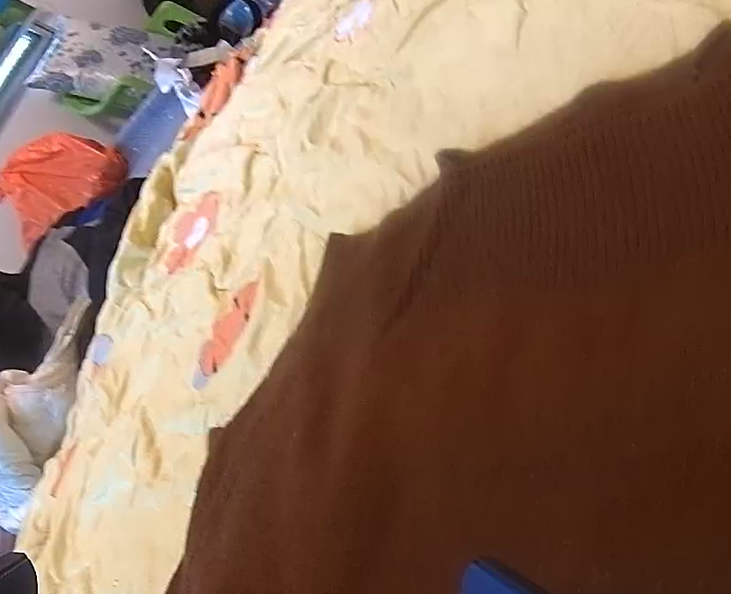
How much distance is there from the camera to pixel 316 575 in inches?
9.85

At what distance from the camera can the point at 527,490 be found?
0.199 meters

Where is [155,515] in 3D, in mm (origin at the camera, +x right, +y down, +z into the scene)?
(-140, 146, 407)

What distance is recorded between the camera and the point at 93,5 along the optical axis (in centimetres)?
242.8

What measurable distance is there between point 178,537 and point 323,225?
0.212 meters

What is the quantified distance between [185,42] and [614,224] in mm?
952

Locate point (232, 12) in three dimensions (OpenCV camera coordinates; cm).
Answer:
(-20.8, -50.0, 105.0)

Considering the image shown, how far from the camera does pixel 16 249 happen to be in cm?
207.5

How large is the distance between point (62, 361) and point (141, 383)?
293 mm

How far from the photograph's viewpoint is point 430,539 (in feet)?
0.721

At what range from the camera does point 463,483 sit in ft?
0.726

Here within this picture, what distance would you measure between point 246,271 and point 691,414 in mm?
353

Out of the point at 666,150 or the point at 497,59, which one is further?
the point at 497,59

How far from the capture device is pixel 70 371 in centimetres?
76.6

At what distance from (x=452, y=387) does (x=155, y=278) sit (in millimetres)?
456

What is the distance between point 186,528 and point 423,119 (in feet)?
0.907

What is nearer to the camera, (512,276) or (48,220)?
(512,276)

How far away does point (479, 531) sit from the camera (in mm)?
205

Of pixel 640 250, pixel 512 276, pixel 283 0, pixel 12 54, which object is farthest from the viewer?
pixel 12 54

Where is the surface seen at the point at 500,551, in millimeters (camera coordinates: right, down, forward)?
(45, 78, 195)

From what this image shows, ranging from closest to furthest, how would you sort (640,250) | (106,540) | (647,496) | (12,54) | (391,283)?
1. (647,496)
2. (640,250)
3. (391,283)
4. (106,540)
5. (12,54)

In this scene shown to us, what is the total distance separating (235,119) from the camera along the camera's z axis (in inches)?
26.51

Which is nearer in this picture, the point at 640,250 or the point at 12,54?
the point at 640,250
